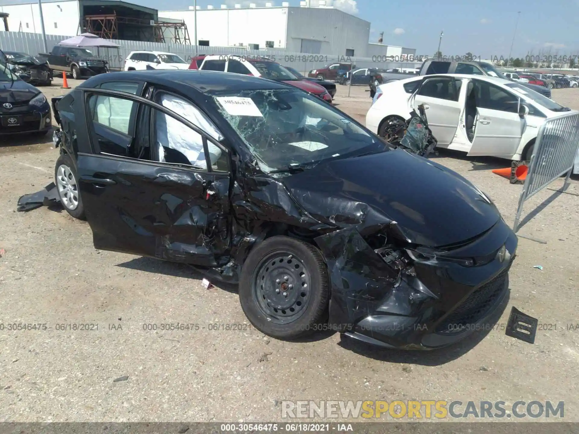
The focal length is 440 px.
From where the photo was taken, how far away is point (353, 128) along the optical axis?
4.24 m

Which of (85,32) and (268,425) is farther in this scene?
(85,32)

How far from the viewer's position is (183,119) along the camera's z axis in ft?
11.4

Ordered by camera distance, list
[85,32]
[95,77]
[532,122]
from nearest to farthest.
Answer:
[95,77]
[532,122]
[85,32]

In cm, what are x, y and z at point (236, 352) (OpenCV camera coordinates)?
(-37, 94, 303)

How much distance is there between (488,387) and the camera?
2.78m

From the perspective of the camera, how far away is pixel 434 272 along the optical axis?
2.63 meters

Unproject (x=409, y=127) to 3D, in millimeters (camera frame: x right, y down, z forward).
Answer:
(2087, -1544, 7602)

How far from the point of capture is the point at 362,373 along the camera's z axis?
2873 mm

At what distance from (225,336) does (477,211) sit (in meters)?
2.05

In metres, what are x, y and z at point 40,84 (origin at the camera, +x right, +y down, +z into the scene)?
(-10.59, -5.66, 18.69)

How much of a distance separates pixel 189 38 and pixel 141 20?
24.6 feet

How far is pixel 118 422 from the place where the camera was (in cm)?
245

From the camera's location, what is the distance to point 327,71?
32938mm

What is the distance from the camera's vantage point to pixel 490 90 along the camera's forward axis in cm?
820

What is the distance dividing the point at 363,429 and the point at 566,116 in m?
5.13

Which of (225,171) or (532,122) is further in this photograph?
(532,122)

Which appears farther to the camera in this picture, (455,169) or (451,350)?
(455,169)

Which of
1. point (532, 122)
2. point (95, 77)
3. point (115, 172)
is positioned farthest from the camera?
point (532, 122)

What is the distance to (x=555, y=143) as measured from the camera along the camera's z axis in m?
5.49

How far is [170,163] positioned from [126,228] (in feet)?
2.31

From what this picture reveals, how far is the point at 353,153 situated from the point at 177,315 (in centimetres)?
194

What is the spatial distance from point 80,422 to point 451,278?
229 cm
